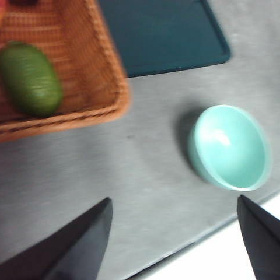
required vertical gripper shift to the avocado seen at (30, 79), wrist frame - 36 millimeters up
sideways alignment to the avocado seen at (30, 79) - 141 millimeters to the left
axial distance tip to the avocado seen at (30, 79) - 154 millimeters
